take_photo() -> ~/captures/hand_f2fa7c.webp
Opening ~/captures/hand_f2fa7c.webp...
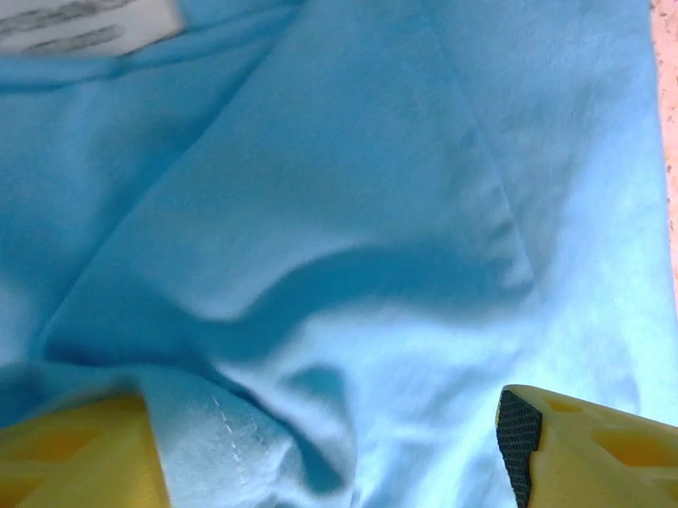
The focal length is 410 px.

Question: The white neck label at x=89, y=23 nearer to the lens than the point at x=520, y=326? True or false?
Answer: true

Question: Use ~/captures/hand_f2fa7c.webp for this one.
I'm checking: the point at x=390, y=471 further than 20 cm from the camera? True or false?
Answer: false

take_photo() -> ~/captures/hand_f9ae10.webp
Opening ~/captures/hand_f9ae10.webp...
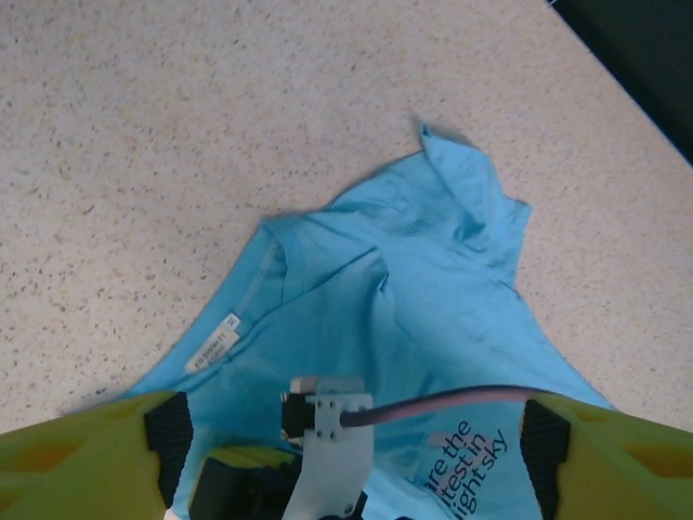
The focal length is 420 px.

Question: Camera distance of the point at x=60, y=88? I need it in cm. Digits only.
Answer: 27.9

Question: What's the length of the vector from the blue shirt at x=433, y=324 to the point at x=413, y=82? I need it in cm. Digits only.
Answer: 22.5

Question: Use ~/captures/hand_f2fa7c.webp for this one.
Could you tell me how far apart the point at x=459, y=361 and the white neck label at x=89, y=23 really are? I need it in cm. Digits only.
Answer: 11.9

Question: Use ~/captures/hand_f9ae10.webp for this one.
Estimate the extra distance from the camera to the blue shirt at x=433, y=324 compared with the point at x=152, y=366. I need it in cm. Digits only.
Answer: 9.2

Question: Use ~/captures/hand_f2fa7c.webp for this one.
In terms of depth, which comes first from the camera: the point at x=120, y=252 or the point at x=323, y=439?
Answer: point at x=120, y=252

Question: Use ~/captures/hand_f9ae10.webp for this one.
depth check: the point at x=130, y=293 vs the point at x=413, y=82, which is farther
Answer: point at x=413, y=82

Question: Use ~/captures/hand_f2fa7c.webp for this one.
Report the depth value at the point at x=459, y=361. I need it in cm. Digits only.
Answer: 11.6

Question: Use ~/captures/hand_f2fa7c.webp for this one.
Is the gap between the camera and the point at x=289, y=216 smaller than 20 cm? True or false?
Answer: true

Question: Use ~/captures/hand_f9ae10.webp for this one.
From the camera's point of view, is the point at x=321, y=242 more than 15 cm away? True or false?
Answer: true

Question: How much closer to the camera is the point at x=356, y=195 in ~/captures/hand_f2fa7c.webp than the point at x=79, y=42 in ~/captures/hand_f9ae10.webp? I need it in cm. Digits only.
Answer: 18.7

